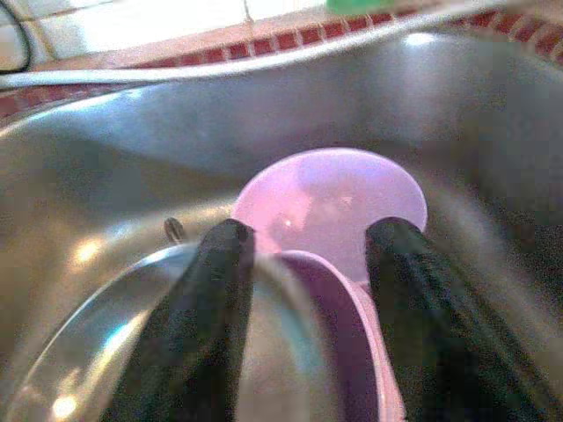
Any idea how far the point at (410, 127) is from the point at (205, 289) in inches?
11
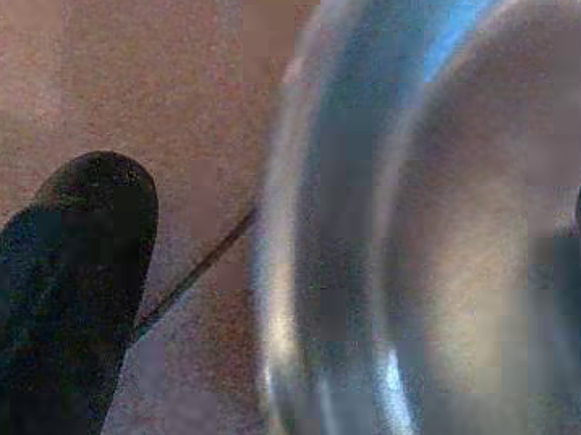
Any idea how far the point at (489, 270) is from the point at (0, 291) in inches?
3
